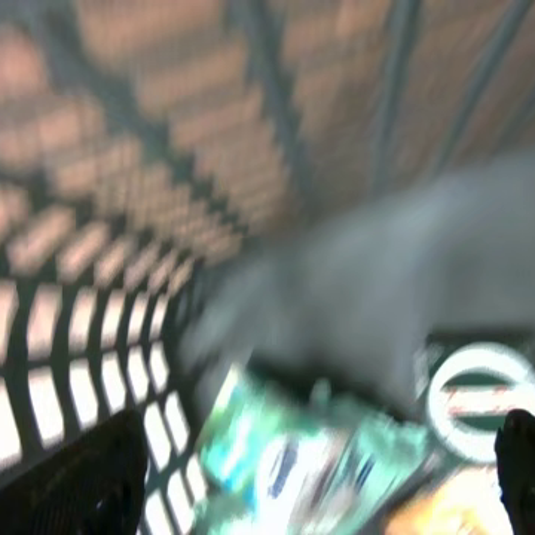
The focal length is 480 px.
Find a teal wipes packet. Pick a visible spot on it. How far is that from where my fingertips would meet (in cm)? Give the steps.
Where the fingertips would meet: at (312, 439), depth ≈ 9.5 cm
Teal wipes packet: at (311, 462), depth ≈ 23.2 cm
Ahead = object depth - fingertip depth = 23.2 - 9.5 = 13.7 cm
Right of the fingertips ≈ -0.2 cm
Down from the fingertips ≈ 6.0 cm
Distance = √(ahead² + right² + down²) = √(13.7² + (-0.2)² + 6.0²) = 15.0 cm
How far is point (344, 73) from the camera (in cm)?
13.5
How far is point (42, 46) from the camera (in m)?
0.090
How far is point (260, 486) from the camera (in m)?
0.232
